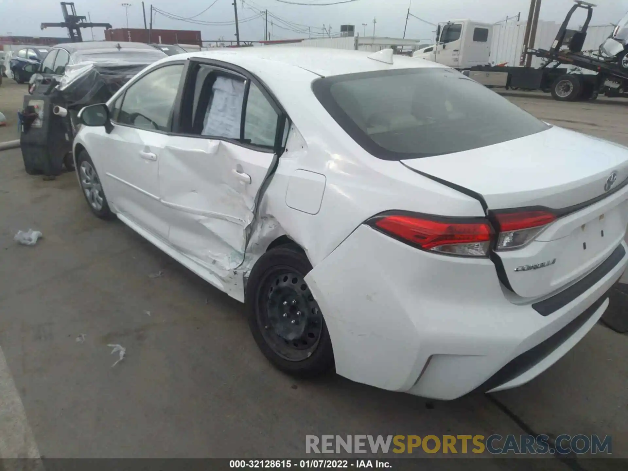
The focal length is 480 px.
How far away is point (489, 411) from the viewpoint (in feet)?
8.05

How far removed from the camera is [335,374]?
8.86 feet

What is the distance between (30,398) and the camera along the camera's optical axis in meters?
2.55

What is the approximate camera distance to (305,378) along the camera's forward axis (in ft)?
8.50

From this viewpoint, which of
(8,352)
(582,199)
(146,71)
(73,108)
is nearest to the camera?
(582,199)

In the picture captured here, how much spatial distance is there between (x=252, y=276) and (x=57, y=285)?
76.9 inches

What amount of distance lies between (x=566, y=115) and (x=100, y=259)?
12.3 metres

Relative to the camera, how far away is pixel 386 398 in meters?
2.55

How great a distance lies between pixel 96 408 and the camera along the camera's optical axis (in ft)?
8.13

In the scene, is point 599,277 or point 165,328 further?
point 165,328

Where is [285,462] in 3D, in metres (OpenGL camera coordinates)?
(-0.13, -1.03, -2.19)

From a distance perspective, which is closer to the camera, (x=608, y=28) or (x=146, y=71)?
(x=146, y=71)

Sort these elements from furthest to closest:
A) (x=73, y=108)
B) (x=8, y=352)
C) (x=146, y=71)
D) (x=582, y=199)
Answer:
(x=73, y=108), (x=146, y=71), (x=8, y=352), (x=582, y=199)

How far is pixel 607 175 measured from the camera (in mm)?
2125

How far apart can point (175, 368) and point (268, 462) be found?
34.6 inches

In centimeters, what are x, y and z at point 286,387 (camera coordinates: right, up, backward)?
(-15, -83, -262)

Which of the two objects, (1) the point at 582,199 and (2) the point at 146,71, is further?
(2) the point at 146,71

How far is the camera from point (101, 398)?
100 inches

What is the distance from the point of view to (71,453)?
222cm

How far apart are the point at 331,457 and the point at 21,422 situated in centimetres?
155

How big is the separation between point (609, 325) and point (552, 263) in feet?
5.44

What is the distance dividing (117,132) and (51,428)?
2.41 m

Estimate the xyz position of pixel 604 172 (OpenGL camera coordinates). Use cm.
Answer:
(128, 28, -212)
